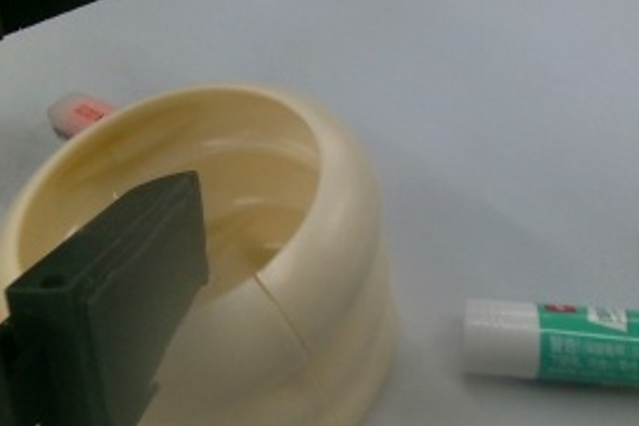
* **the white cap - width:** 24 millimetres.
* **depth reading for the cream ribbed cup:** 121 millimetres.
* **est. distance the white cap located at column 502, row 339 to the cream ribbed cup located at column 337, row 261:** 83 millimetres.
